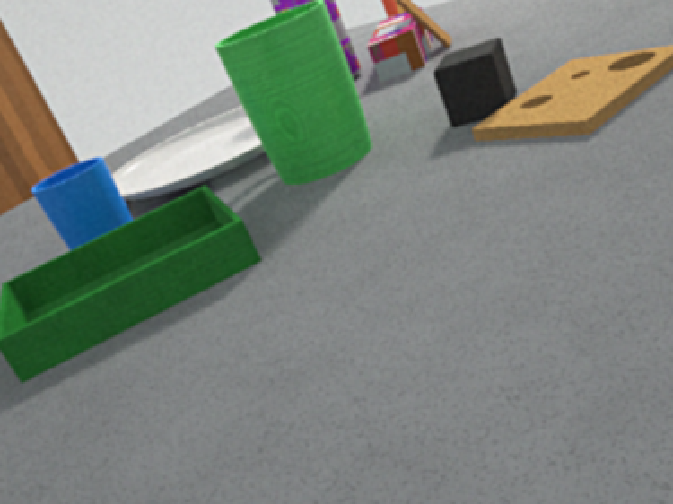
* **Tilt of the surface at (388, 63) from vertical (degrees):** 0 deg
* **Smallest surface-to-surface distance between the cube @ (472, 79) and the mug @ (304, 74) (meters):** 0.07 metres
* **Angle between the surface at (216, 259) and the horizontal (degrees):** 90 deg
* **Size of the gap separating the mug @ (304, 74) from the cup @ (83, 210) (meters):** 0.12 metres
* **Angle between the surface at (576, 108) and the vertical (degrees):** 90 deg
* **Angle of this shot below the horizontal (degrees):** 20 deg
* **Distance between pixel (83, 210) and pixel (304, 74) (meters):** 0.20 metres
